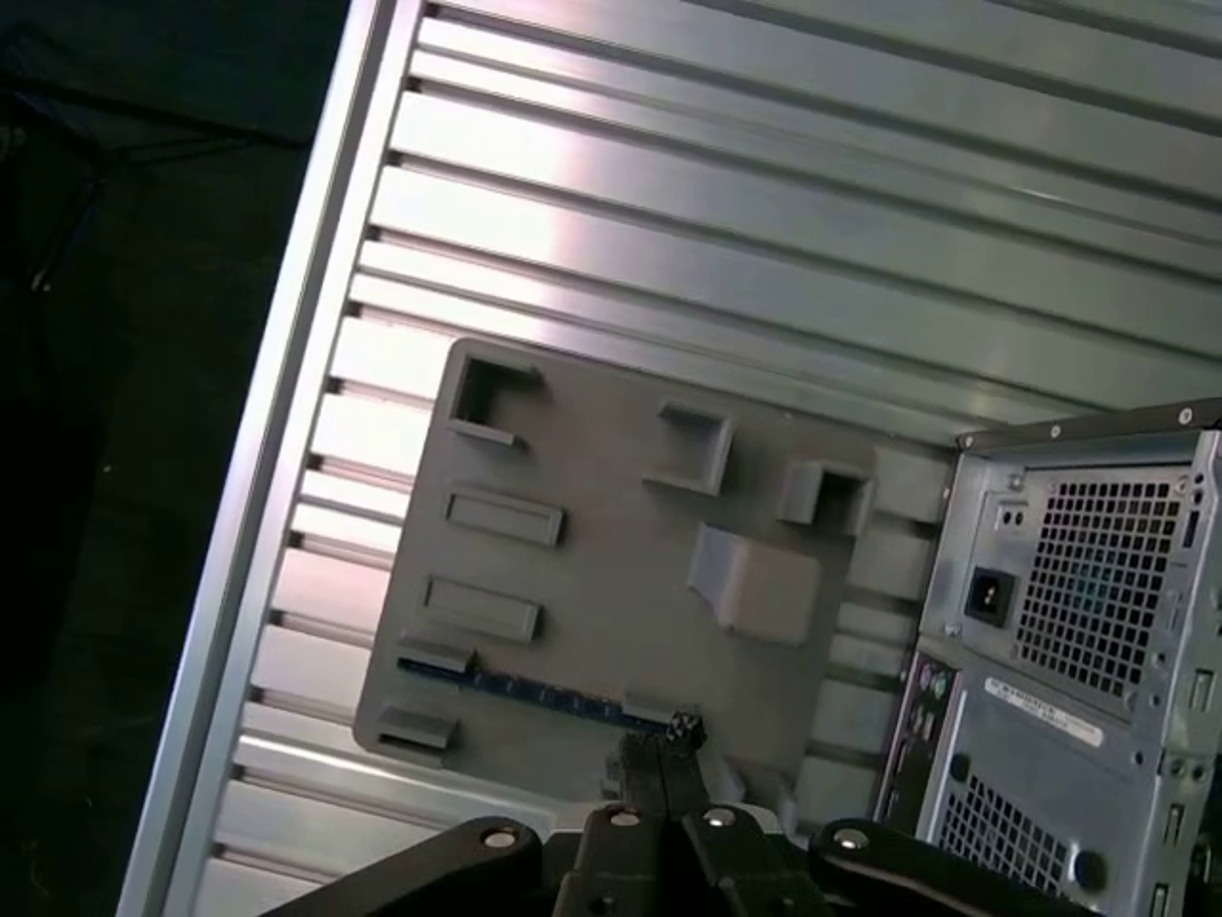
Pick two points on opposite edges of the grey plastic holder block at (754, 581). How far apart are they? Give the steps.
Physical size ≈ 2.8 cm
Edge pixels: (739, 633), (765, 545)
Size in pixels = √((765 − 739)² + (633 − 545)²) = 92 px
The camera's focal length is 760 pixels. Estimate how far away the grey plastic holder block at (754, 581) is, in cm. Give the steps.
Distance = focal length × physical size ÷ size in pixels = 760 × 2.8 ÷ 92 = 23.1 cm
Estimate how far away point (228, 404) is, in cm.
119.3
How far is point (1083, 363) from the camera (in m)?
0.384
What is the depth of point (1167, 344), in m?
0.385
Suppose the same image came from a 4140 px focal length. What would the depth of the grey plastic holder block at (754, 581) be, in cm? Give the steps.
Distance = focal length × physical size ÷ size in pixels = 4140 × 2.8 ÷ 92 = 126.0 cm
